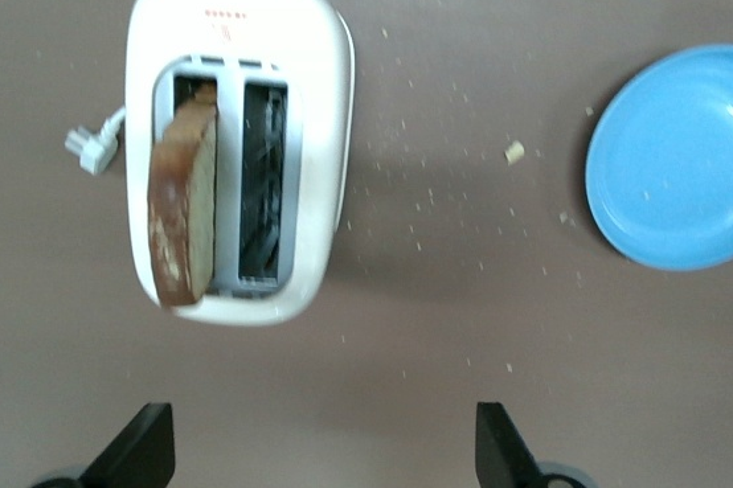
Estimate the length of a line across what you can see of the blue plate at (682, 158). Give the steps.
True span ≈ 19.9 cm
Edge pixels: (682, 52), (682, 269)
Span in pixels = 269 - 52 = 217 px
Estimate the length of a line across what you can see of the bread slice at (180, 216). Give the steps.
True span ≈ 11.1 cm
Edge pixels: (179, 305), (183, 105)
Span in pixels = √((183 - 179)² + (305 - 105)²) = 200 px
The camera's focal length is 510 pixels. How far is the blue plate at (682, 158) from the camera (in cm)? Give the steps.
Distance = focal length · true span / span in pixels = 510 · 19.9 / 217 = 46.8 cm
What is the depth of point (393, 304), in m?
0.52
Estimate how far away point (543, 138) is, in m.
0.47
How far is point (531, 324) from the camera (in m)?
0.52
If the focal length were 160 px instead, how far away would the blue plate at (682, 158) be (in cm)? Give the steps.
Distance = focal length · true span / span in pixels = 160 · 19.9 / 217 = 14.7 cm
